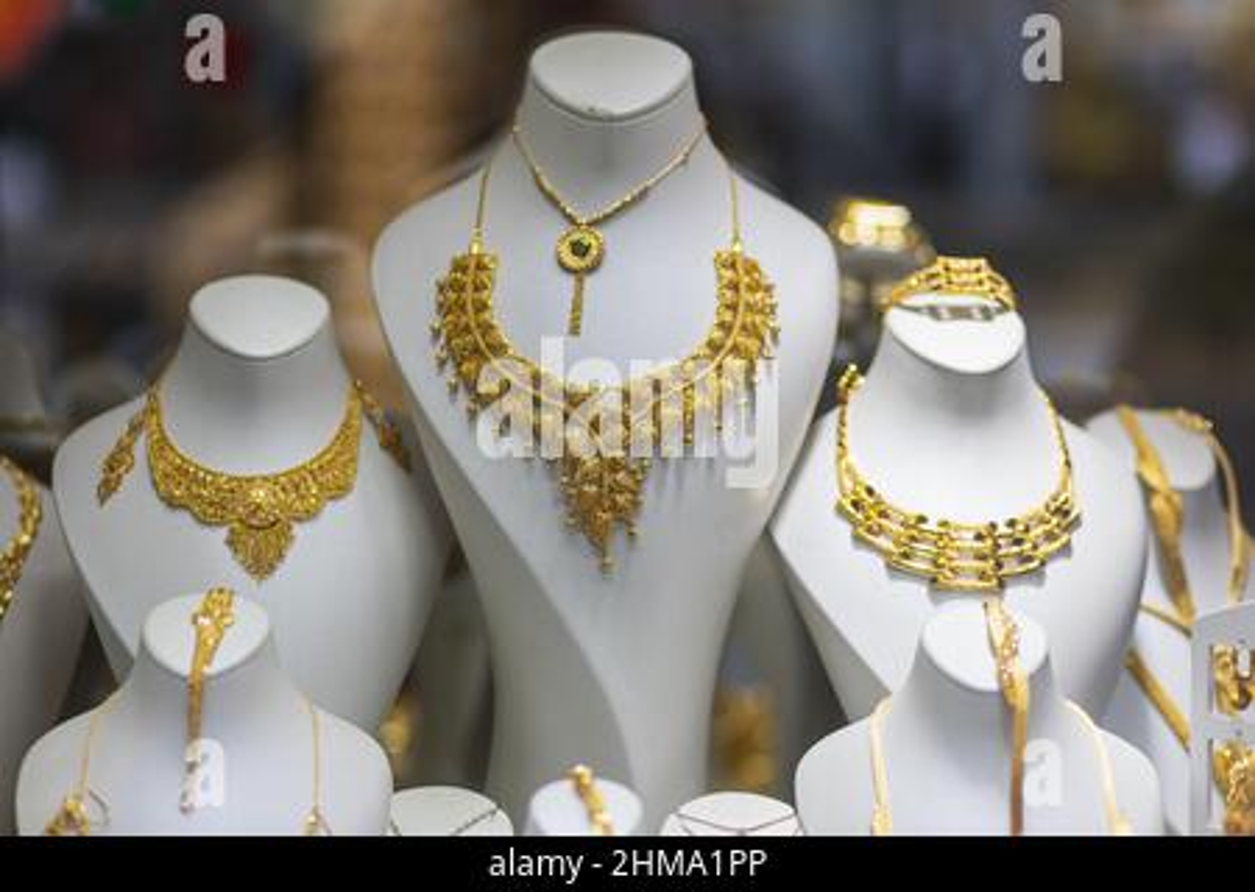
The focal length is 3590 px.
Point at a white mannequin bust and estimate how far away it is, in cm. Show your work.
Position in the image: (626, 319)
Endpoints: (609, 34), (648, 820)
Size in pixels = sqrt((648 - 609)**2 + (820 - 34)**2) = 787 px
Real size ~ 39.3 cm
Distance from the camera = focal length * real size / size in pixels = 3590 * 39.3 / 787 = 179.3 cm
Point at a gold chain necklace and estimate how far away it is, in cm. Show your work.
Position in the image: (587, 405)
Endpoints: (439, 366), (751, 383)
Size in pixels = sqrt((751 - 439)**2 + (383 - 366)**2) = 312 px
Real size ~ 15.5 cm
Distance from the camera = focal length * real size / size in pixels = 3590 * 15.5 / 312 = 178.3 cm
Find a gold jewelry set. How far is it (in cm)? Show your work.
Position in the image: (252, 494)
Endpoints: (99, 486), (408, 469)
Size in pixels = sqrt((408 - 99)**2 + (486 - 469)**2) = 309 px
Real size ~ 15.5 cm
Distance from the camera = focal length * real size / size in pixels = 3590 * 15.5 / 309 = 180.1 cm
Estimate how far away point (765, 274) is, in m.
1.800
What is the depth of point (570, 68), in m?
1.777
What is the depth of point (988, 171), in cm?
178.6
